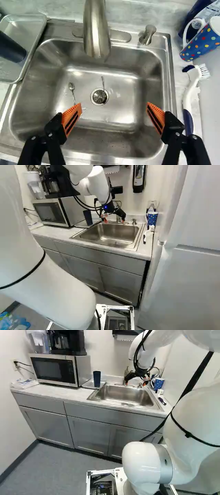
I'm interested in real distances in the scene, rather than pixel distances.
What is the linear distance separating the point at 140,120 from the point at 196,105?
0.226 metres

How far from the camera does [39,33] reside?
33.6 cm

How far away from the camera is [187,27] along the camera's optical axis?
28.0cm

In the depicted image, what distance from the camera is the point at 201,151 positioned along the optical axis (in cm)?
8.2

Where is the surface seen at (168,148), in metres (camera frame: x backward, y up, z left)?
(-0.088, -0.069, -0.061)

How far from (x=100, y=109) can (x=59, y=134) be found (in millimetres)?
364

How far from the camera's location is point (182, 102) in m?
0.292

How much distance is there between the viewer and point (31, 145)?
0.296 feet

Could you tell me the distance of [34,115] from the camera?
34.8cm

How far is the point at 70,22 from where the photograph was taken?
1.242ft

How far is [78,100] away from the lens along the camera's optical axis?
482 mm

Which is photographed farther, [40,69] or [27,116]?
[40,69]

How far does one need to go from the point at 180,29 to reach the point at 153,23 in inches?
5.13

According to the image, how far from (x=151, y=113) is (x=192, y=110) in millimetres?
254

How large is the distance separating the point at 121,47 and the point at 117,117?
1.162ft

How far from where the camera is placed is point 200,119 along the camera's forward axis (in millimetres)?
263

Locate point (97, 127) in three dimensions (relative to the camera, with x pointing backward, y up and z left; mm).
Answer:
(-428, -221, 84)

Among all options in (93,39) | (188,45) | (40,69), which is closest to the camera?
(93,39)

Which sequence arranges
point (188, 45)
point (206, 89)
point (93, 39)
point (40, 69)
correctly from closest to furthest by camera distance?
point (93, 39)
point (206, 89)
point (188, 45)
point (40, 69)

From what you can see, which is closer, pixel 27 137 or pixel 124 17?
pixel 27 137

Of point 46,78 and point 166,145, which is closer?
point 166,145

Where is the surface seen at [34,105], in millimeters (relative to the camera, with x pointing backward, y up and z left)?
(-354, -85, 344)

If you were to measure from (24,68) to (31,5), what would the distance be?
0.292m
